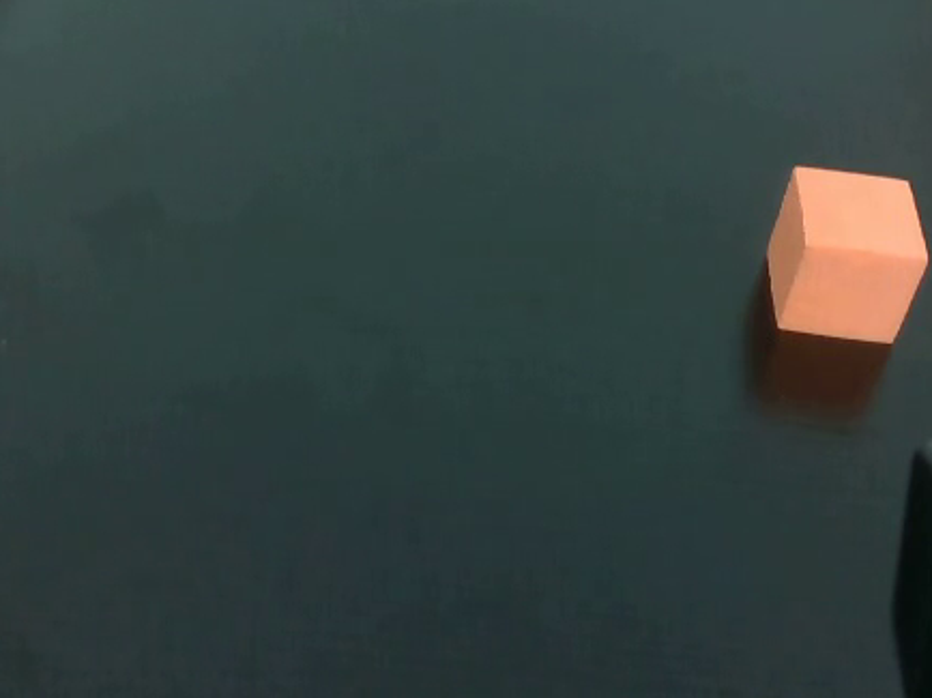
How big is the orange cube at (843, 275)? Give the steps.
Physical size ~ 5.2 cm
Edge pixels: (835, 337), (859, 174)
Size in the image = sqrt((859 - 835)**2 + (337 - 174)**2) = 165 px
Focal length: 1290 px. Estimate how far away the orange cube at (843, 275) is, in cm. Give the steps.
Depth = focal length * physical size / size in the image = 1290 * 5.2 / 165 = 40.7 cm
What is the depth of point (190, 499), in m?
0.337
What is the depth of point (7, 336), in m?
0.374
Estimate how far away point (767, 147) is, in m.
0.481
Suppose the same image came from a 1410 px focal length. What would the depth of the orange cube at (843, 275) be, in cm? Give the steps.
Depth = focal length * physical size / size in the image = 1410 * 5.2 / 165 = 44.4 cm
